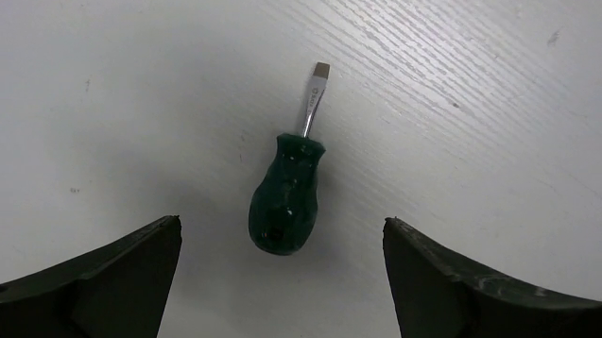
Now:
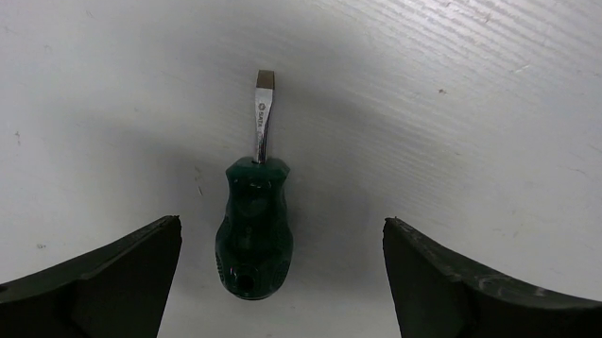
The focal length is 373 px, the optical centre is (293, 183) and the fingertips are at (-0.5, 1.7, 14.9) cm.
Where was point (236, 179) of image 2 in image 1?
[285, 143]
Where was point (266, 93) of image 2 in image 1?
[320, 81]
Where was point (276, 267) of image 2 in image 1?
[303, 226]
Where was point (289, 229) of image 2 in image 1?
[317, 200]
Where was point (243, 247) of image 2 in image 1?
[279, 203]
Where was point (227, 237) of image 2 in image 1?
[266, 193]
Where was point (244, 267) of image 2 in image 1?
[276, 220]
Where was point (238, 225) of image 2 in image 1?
[279, 183]
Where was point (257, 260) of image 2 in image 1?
[289, 215]
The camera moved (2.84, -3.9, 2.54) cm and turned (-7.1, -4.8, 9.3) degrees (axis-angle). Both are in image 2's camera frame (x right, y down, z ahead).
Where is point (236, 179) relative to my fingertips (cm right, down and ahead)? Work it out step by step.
Match in image 1: (285, 143)
Lens distortion: small
Without the rotation = (285, 143) rotated by (7.1, 4.8, -9.3) degrees = (306, 95)
Disparity in y = 95 − 179 = -84 px
Pixels from centre = 95 − 183 = -88 px
Depth = (focal length × move down − pixels from centre × move ahead) / disparity = (373 × (-3.9) − (-88) × 2.54) / (-84) = (-1454.7 − (-223.52)) / (-84) = -1231.18 / (-84) = 14.7 cm
Right of the camera = (x − centre x) × depth / focal length = (236 − 293) × 14.7 / 373 = -2.2 cm
Down from the camera = (y − centre y) × depth / focal length = (179 − 183) × 14.7 / 373 = -0.2 cm
From the fingertips = (right, down, depth) − fingertips = (-2.2, -0.2, 14.7) − (-0.5, 1.7, 14.9) = (-1.7, -1.9, -0.2) cm
Between the fingers? maybe
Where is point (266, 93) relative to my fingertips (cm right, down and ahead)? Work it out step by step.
Match in image 1: (320, 81)
Lens distortion: small
Without the rotation = (320, 81) rotated by (7.1, 4.8, -9.3) degrees = (332, 23)
Disparity in y = 23 − 93 = -70 px
Pixels from centre = 23 − 183 = -160 px
Depth = (focal length × move down − pixels from centre × move ahead) / disparity = (373 × (-3.9) − (-160) × 2.54) / (-70) = (-1454.7 − (-406.4)) / (-70) = -1048.3 / (-70) = 15.0 cm
Right of the camera = (x − centre x) × depth / focal length = (266 − 293) × 15.0 / 373 = -1.1 cm
Down from the camera = (y − centre y) × depth / focal length = (93 − 183) × 15.0 / 373 = -3.6 cm
From the fingertips = (right, down, depth) − fingertips = (-1.1, -3.6, 15.0) − (-0.5, 1.7, 14.9) = (-0.6, -5.3, 0.1) cm
Between the fingers? no
